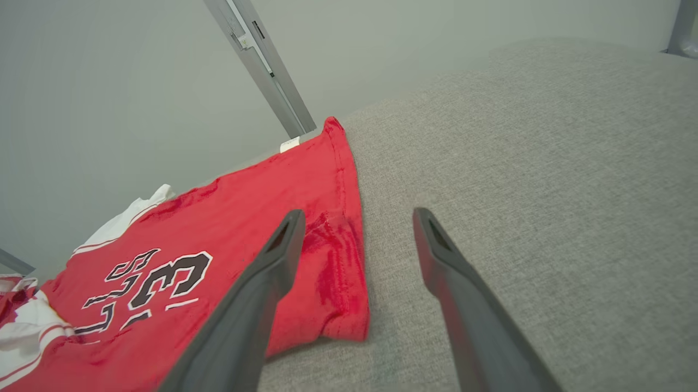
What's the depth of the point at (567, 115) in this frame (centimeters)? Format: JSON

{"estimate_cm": 20.3}

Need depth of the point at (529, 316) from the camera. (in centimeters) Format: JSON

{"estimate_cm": 12.3}

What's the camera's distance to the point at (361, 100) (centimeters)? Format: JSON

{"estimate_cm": 65.1}

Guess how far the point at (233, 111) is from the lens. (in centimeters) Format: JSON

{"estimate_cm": 62.1}

